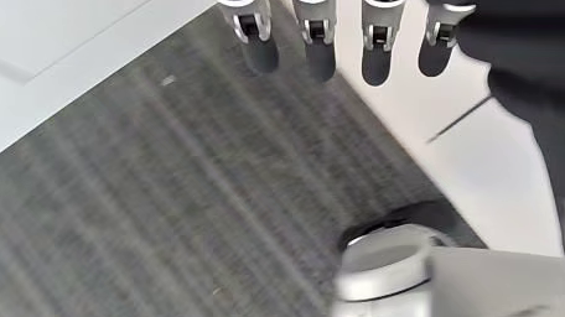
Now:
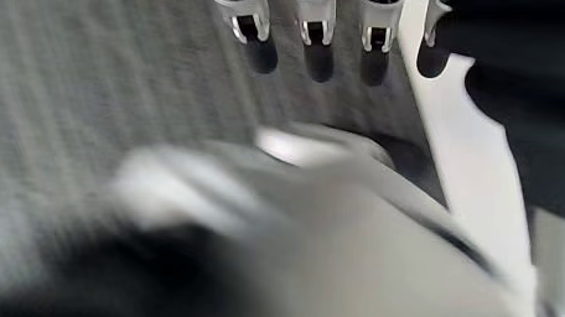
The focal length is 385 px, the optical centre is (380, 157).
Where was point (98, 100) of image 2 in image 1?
[119, 303]
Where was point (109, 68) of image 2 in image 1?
[121, 266]
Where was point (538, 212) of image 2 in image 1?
on the gripper
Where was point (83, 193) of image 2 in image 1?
out of view
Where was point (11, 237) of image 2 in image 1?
out of view
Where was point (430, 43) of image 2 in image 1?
on the gripper
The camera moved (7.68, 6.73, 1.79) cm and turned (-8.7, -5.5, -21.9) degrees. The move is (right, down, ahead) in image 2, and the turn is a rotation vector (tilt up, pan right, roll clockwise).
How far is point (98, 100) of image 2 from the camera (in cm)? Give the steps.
Same point in image 1: (119, 303)
Lens distortion: small
Corrected for the turn = (119, 303) rotated by (8.7, 5.5, 21.9) degrees = (153, 144)
Disparity in x = 153 - 98 = 55 px
Pixels from centre = 153 - 380 = -227 px
Depth = (focal length × move right - pixels from centre × move ahead) / disparity = (385 × 7.68 - (-227) × 1.79) / 55 = (2956.8 - (-406.33)) / 55 = 3363.13 / 55 = 61.1 cm
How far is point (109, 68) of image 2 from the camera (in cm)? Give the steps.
Same point in image 1: (121, 266)
Lens distortion: small
Corrected for the turn = (121, 266) rotated by (8.7, 5.5, 21.9) degrees = (164, 113)
Disparity in x = 164 - 109 = 55 px
Pixels from centre = 164 - 380 = -216 px
Depth = (focal length × move right - pixels from centre × move ahead) / disparity = (385 × 7.68 - (-216) × 1.79) / 55 = (2956.8 - (-386.64)) / 55 = 3343.44 / 55 = 60.8 cm
